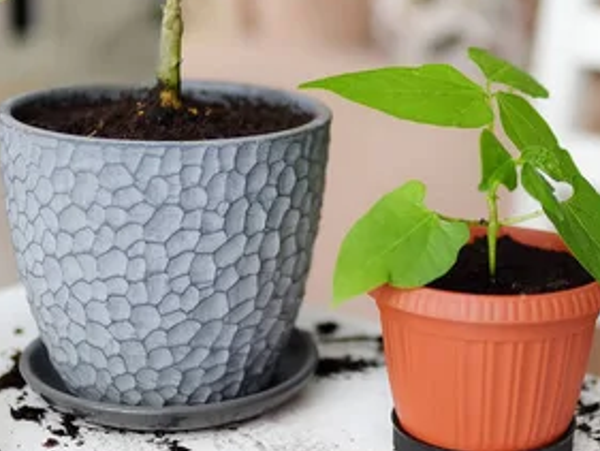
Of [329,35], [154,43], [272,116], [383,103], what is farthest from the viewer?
[154,43]

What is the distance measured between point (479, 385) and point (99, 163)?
0.71 feet

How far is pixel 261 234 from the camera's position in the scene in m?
0.71

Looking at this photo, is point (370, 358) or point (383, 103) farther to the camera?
point (370, 358)

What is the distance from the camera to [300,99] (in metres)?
0.79

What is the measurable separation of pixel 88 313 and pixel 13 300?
0.79 feet

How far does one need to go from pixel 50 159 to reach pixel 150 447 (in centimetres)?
16

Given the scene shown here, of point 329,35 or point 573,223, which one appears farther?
point 329,35

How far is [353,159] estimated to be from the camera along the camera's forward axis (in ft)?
6.66

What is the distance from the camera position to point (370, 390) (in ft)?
2.65

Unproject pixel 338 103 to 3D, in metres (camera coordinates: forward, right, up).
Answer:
(2.02, 0.06, 0.18)

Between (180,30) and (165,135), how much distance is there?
0.21ft

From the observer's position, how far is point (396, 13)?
2.63 metres

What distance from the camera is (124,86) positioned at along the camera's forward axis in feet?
2.79

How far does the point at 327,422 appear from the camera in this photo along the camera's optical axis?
0.76 meters

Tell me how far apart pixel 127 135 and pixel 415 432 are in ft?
0.70

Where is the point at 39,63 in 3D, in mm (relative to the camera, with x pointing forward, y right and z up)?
(5499, -1034, 646)

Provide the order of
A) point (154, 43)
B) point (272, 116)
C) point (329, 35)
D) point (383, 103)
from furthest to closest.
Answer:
point (154, 43), point (329, 35), point (272, 116), point (383, 103)

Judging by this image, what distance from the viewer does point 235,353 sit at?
0.74 meters

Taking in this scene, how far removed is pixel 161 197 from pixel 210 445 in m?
0.14

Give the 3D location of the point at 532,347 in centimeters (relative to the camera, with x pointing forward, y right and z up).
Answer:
(66, 11, -6)

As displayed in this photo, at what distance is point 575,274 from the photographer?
0.71 meters

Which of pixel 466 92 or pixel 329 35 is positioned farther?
pixel 329 35
